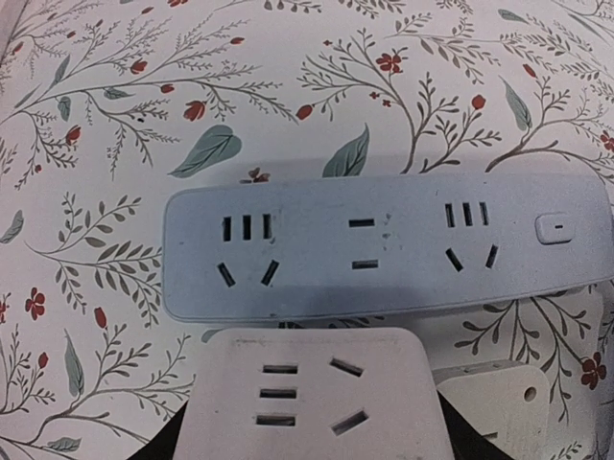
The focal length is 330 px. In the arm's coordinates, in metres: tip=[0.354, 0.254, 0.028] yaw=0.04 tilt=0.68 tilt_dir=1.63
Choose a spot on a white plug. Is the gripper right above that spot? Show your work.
White plug: pixel (280, 393)
Spot straight below the gripper: (312, 397)
Gap right in the picture ≈ -0.006 m
Gap up in the picture ≈ 0.010 m
Picture right, in the arm's axes = (cos(yaw), sin(yaw)) = (cos(0.04), sin(0.04)) = (0.999, 0.040)
Picture up, in the arm's axes = (-sin(yaw), cos(yaw)) = (-0.040, 0.999)
Move = gap right * picture right + gap up * picture up = -0.006 * (0.999, 0.040) + 0.010 * (-0.040, 0.999) = (-0.006, 0.010) m
Target = tip + move = (0.354, 0.254) + (-0.006, 0.010) = (0.348, 0.264) m
Distance to move = sqrt((-0.006)^2 + 0.010^2) = 0.012 m
Lined up (within 0.02 m)? 0.012 < 0.02, so yes
